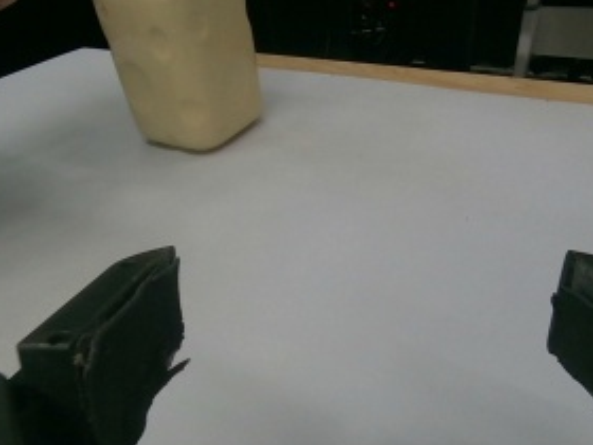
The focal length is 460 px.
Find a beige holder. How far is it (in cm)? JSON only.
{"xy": [181, 68], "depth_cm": 30.3}
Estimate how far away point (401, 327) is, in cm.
20.3
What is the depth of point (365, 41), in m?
1.74
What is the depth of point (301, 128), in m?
0.37
